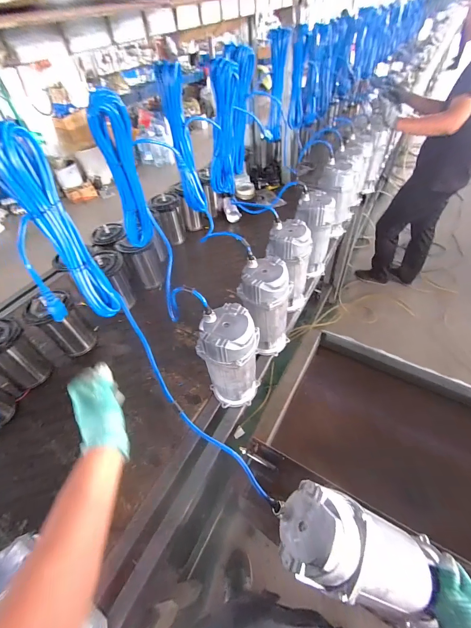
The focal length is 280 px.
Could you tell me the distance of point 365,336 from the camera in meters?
2.177

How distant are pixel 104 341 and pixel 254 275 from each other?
2.062ft

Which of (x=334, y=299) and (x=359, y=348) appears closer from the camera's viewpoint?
(x=359, y=348)

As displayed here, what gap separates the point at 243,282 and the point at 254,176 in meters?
1.260

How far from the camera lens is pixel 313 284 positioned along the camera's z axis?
3.751 feet

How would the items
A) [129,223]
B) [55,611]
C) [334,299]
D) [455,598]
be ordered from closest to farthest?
[55,611], [455,598], [129,223], [334,299]

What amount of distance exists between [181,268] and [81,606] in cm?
123.3

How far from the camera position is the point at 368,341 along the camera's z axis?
7.134 ft

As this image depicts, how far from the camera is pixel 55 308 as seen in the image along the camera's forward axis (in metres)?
0.478

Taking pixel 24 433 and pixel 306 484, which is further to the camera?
pixel 24 433

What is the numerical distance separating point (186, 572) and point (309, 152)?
2415mm

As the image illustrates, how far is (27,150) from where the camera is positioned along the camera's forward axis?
446mm

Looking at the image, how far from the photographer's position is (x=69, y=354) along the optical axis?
957mm

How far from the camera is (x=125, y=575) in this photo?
571mm

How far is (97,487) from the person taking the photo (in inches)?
15.40

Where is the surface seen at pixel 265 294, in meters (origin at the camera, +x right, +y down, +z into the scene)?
(0.075, -0.049, 0.694)

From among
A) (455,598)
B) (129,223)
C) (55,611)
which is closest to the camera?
(55,611)

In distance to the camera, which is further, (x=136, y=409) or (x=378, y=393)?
(x=378, y=393)

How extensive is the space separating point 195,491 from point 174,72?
1000mm

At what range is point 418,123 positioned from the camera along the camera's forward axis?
142.1 centimetres

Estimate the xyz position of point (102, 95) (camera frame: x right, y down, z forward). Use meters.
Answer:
(-0.261, -0.430, 0.545)

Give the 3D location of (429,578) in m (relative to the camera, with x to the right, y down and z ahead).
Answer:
(0.315, 0.431, 0.451)

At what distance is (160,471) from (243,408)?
0.265m
